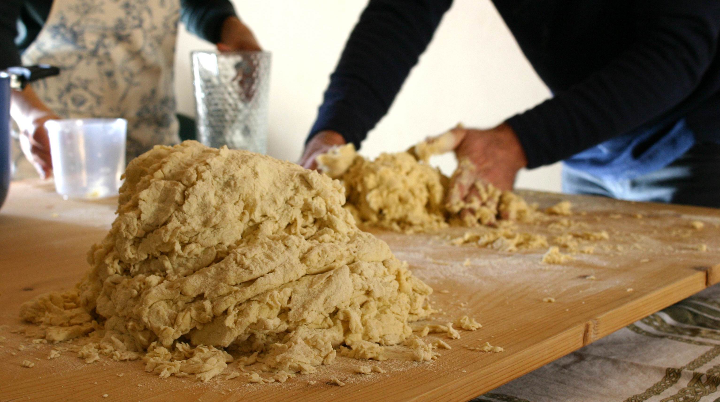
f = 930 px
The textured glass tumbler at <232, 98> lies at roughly 1.63 m from the camera.
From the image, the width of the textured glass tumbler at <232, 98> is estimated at 0.13 m.
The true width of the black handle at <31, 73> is 0.02 m.
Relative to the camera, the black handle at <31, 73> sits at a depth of 1.28 m.
